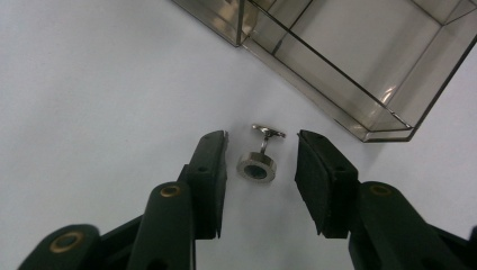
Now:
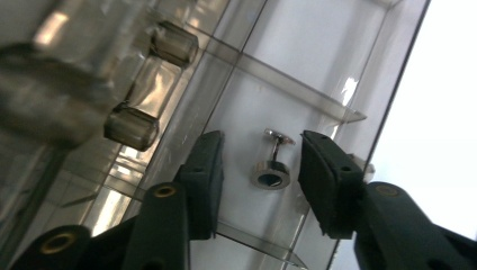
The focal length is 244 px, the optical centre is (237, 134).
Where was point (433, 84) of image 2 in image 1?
out of view
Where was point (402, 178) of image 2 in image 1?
out of view
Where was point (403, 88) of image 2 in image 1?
out of view
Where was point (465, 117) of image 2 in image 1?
out of view
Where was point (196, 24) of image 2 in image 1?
out of view
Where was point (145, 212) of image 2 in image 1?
on the gripper
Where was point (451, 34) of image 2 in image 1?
out of view
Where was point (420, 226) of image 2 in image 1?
on the gripper
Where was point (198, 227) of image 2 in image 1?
on the gripper
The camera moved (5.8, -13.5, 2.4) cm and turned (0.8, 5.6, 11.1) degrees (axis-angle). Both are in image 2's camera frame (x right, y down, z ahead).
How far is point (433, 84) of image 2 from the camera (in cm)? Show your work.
In image 1: out of view, so can't triangulate
Depth ~ 13.9 cm
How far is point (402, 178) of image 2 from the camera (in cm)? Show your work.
In image 1: out of view, so can't triangulate
Depth ~ 13.1 cm
